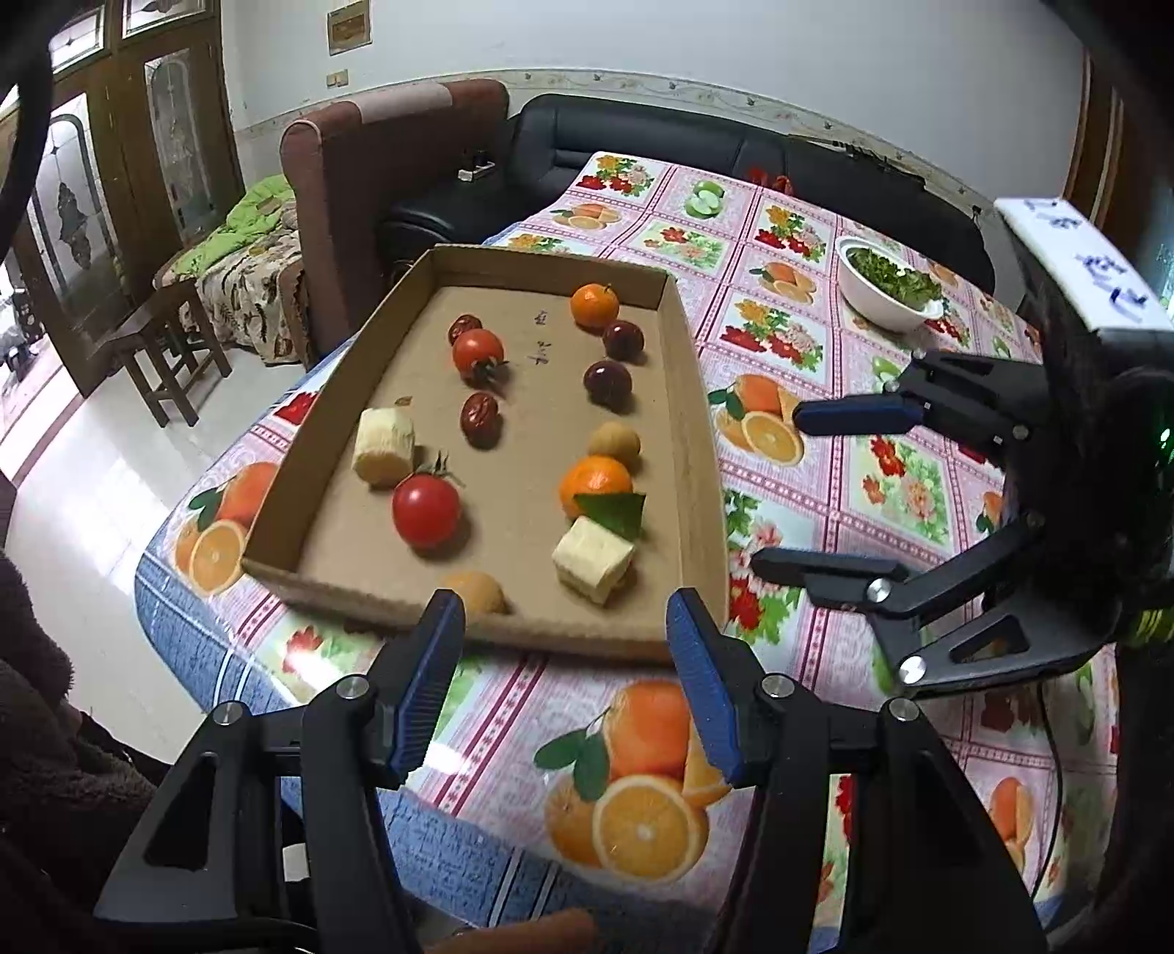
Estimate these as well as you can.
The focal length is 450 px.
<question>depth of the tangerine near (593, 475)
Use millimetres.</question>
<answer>202 mm</answer>
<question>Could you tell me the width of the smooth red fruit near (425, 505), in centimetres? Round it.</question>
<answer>3 cm</answer>
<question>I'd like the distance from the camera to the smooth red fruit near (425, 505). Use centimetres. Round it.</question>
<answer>19 cm</answer>
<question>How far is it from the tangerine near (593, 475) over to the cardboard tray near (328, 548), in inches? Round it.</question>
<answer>5 in</answer>
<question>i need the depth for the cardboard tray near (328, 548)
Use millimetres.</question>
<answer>202 mm</answer>
